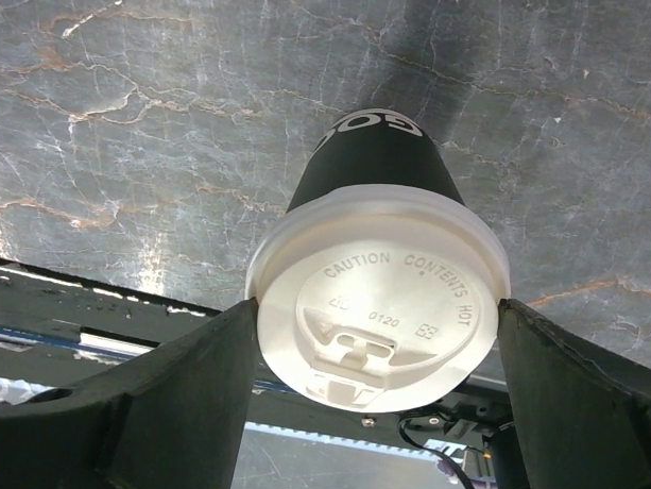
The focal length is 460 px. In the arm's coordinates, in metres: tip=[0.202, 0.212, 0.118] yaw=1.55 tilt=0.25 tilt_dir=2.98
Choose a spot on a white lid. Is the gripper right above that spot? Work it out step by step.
White lid: pixel (380, 275)
Going straight down, the gripper lands at: (378, 308)
Offset right in the picture ≈ 0.001 m
Offset up in the picture ≈ 0.021 m
Picture right, in the arm's axes = (cos(yaw), sin(yaw)) = (cos(1.55), sin(1.55)) = (0.021, 1.000)
Picture up, in the arm's axes = (-sin(yaw), cos(yaw)) = (-1.000, 0.021)
Move = offset right × picture right + offset up × picture up = 0.001 × (0.021, 1.000) + 0.021 × (-1.000, 0.021) = (-0.021, 0.001) m
Goal = tip + move = (0.202, 0.212) + (-0.021, 0.001) = (0.181, 0.213) m
Distance to move = √((-0.021)² + 0.001²) = 0.021 m
Lined up (within 0.02 m)? 0.021 ≥ 0.02, so no
